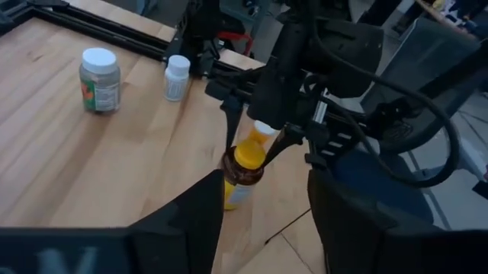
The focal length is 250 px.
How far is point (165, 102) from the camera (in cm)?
55.5
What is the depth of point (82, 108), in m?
0.468
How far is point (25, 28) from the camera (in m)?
0.542
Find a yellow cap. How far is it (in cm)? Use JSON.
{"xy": [249, 153], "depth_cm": 36.6}
